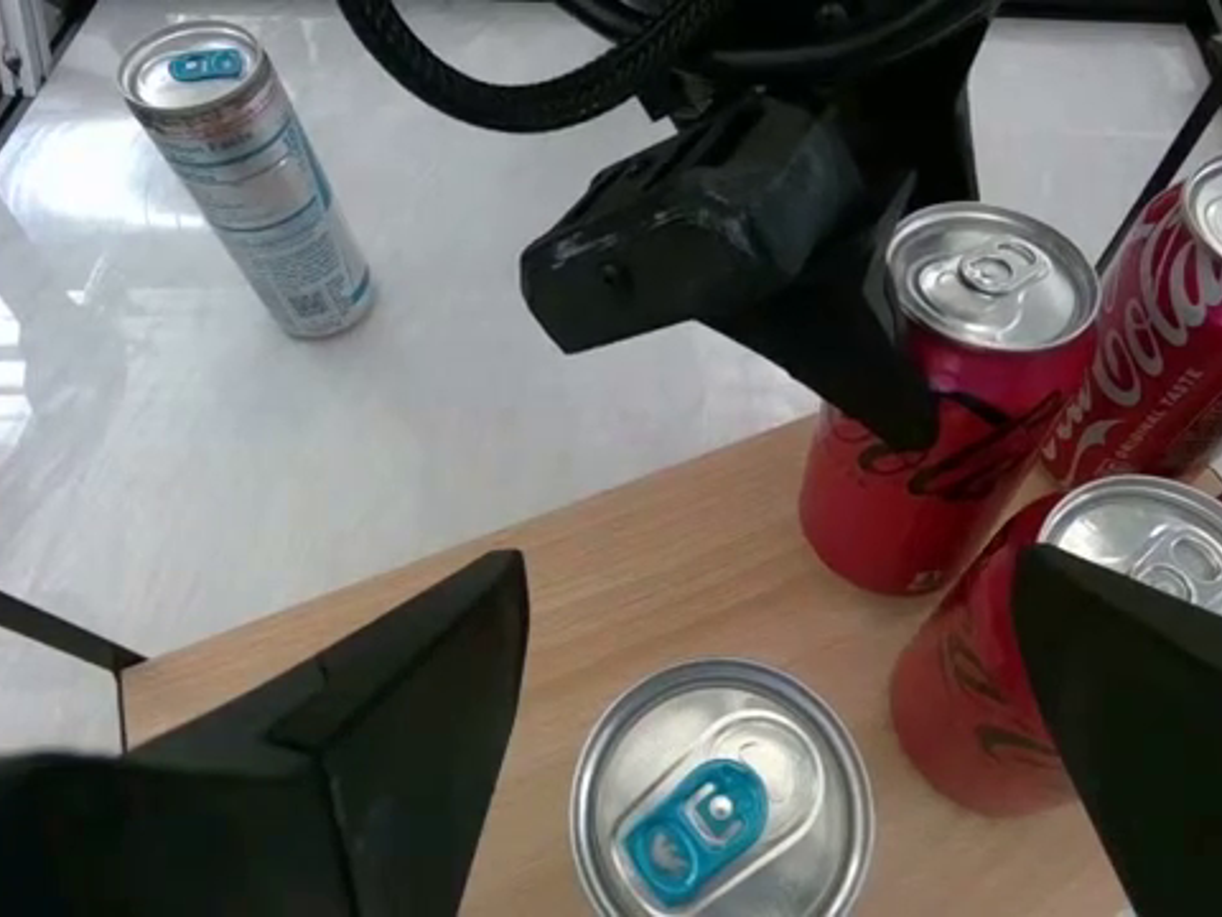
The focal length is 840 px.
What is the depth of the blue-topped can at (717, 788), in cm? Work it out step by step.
True size ≈ 5.1 cm
Edge pixels: (574, 788), (869, 788)
Apparent size = 869 - 574 = 295 px
Distance from the camera = focal length × true size / apparent size = 840 × 5.1 / 295 = 14.5 cm
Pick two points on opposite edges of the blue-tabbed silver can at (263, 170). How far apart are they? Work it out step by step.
True size ≈ 5.1 cm
Edge pixels: (204, 212), (307, 141)
Apparent size = √((307 - 204)² + (212 - 141)²) = 125 px
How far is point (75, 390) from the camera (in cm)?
39.3
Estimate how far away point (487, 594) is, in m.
0.089
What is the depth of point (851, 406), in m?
0.195
